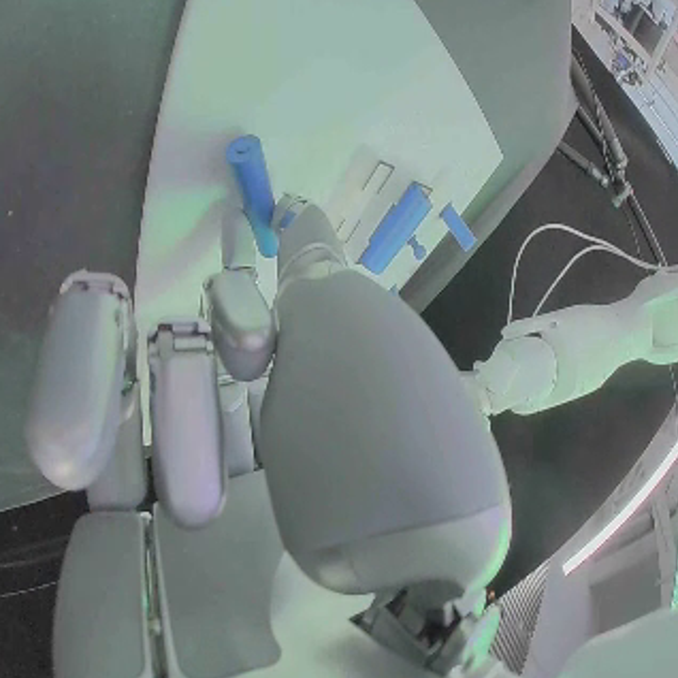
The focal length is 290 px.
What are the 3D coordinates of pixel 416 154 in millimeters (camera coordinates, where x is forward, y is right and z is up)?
(190, 60, 106)

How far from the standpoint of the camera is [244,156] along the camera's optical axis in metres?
0.093

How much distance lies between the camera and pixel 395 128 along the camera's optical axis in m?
0.155

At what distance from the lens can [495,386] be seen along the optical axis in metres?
0.378

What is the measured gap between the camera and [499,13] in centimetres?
12.9

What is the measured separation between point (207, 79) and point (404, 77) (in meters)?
0.106

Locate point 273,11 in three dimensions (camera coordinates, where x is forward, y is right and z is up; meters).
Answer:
(0.069, -0.019, 0.088)

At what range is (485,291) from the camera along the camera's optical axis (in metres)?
0.758

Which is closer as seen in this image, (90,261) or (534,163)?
(90,261)

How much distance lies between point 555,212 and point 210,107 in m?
0.827

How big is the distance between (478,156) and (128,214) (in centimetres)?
31.8

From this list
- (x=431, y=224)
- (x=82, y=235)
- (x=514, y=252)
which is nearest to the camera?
(x=82, y=235)

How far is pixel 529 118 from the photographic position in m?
0.291

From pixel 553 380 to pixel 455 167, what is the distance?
28.1cm

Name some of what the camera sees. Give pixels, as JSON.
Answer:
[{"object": "blue peg", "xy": [250, 178]}]

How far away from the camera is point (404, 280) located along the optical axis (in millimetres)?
414

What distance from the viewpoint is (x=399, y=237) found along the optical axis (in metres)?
0.200

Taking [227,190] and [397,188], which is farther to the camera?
[397,188]
